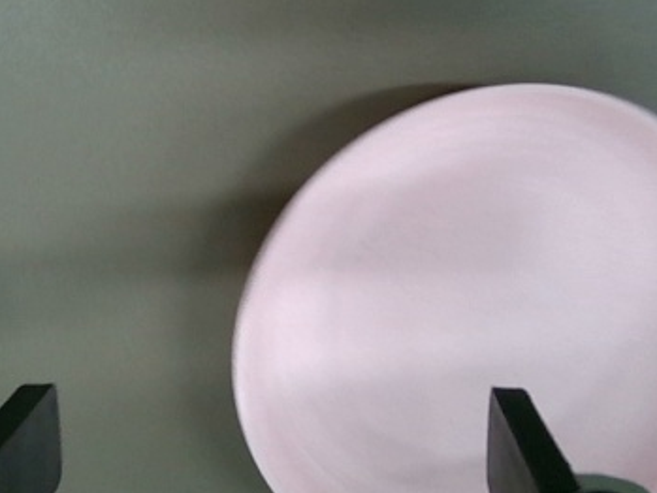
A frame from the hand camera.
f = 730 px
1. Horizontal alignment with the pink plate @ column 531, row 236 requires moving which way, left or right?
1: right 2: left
1
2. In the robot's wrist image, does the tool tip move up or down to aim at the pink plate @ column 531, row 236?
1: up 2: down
1
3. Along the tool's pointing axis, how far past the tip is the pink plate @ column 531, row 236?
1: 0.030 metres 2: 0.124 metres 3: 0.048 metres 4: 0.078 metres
2
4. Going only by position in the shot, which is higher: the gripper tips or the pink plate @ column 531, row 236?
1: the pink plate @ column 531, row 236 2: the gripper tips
1
